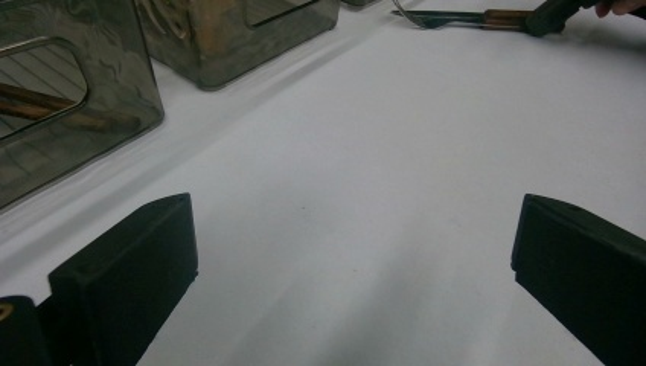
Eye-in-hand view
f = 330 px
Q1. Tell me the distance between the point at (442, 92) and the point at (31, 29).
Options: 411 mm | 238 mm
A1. 238 mm

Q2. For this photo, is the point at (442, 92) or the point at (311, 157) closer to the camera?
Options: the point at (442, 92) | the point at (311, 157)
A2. the point at (311, 157)

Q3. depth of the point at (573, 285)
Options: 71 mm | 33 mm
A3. 71 mm

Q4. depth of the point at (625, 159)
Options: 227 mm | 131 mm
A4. 227 mm

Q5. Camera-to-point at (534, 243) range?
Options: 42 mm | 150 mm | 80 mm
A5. 80 mm

